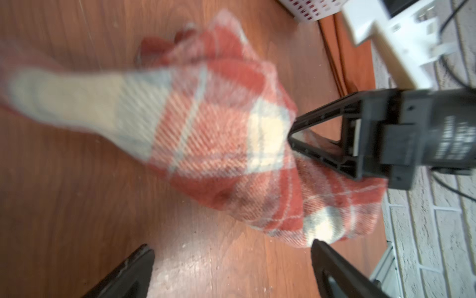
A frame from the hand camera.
Query: Determine the lateral and vertical displacement of the end effector required to align it with the basket @ column 308, row 10 in the gripper frame.
A: right by 11 centimeters, down by 15 centimeters
B: left by 11 centimeters, up by 15 centimeters
C: right by 11 centimeters, up by 15 centimeters
D: left by 11 centimeters, down by 15 centimeters
Result: C: right by 11 centimeters, up by 15 centimeters
Query: How should the jaws travel relative to themselves to get to the cloth @ column 199, row 114?
A: left by 1 centimeter, up by 7 centimeters, forward by 0 centimeters
B: left by 1 centimeter, down by 7 centimeters, forward by 0 centimeters
Result: A: left by 1 centimeter, up by 7 centimeters, forward by 0 centimeters
Query: What's the distance to the basket @ column 308, row 10 from the camera position?
A: 106 centimeters
B: 51 centimeters
C: 25 centimeters
D: 12 centimeters
Result: C: 25 centimeters
